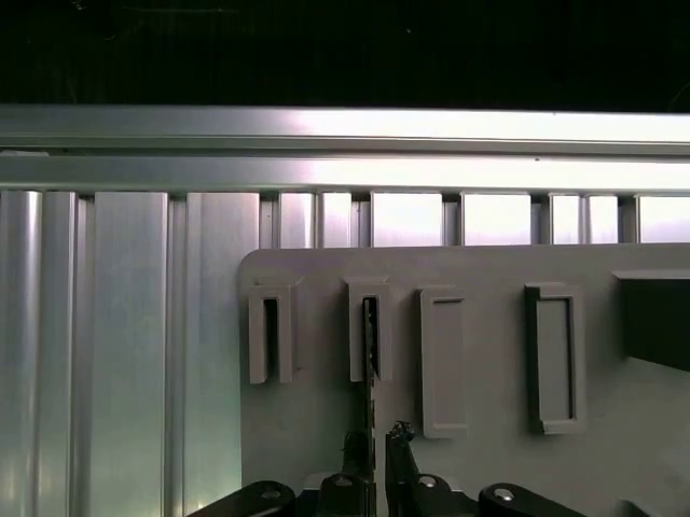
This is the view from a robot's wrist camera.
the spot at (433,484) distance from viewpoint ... 10.6 cm
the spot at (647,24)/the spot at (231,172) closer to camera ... the spot at (231,172)
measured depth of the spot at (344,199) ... 18.5 cm
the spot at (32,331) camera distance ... 18.0 cm
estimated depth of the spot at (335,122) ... 18.4 cm
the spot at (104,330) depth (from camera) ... 18.0 cm
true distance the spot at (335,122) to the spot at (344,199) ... 3.4 cm
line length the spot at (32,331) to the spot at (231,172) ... 10.8 cm
